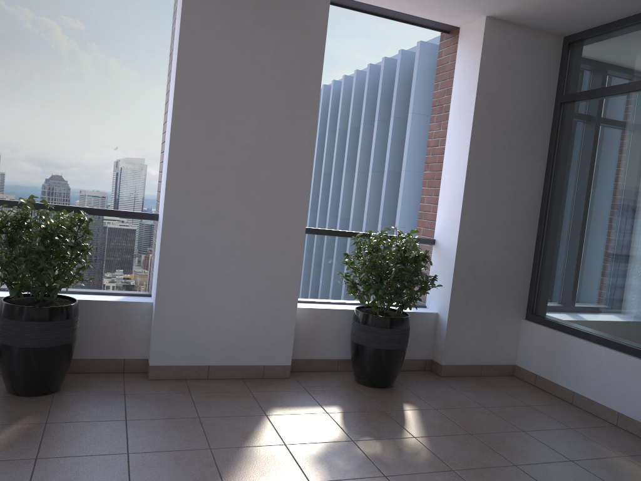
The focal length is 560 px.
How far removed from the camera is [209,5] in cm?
362

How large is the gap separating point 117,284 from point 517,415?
116 inches

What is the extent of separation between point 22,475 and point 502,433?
2.67 meters

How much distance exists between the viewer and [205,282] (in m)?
3.80

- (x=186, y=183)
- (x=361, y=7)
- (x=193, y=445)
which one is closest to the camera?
(x=193, y=445)

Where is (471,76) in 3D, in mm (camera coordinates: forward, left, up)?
(4477, -1214, 1325)

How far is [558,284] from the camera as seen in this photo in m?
4.52

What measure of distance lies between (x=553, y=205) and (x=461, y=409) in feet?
6.32

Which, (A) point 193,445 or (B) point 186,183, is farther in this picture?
(B) point 186,183

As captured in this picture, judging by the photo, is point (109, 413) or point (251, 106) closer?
point (109, 413)

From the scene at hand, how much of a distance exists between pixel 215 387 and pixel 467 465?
1.69 m

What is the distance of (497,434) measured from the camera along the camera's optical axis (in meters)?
3.45

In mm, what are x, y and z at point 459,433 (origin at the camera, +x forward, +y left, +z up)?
(3410, -856, -1182)

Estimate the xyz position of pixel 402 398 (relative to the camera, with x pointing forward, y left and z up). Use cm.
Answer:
(394, -58, -112)

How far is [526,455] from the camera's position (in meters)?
3.19

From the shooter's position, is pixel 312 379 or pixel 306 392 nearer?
pixel 306 392

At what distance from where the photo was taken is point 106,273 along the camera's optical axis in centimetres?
390

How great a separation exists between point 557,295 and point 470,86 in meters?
1.84

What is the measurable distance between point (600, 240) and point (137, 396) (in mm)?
3450

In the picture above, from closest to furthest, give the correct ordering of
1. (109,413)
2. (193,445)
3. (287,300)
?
(193,445) → (109,413) → (287,300)

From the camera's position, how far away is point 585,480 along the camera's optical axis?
2947 mm

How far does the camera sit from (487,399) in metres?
4.11

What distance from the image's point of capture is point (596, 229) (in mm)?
4199
